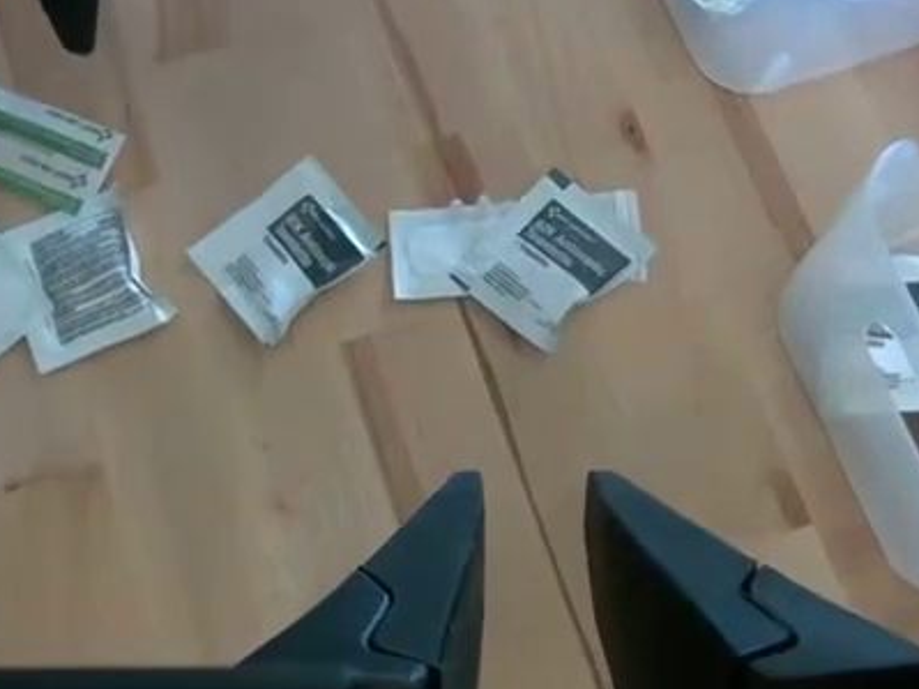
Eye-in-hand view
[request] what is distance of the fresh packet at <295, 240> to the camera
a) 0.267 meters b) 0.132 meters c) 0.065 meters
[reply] a)
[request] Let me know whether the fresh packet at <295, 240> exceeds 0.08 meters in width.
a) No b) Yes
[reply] a)
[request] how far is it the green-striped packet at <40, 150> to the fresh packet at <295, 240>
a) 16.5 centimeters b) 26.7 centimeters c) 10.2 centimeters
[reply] c)
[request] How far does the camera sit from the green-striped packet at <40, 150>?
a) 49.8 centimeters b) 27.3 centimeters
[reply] b)
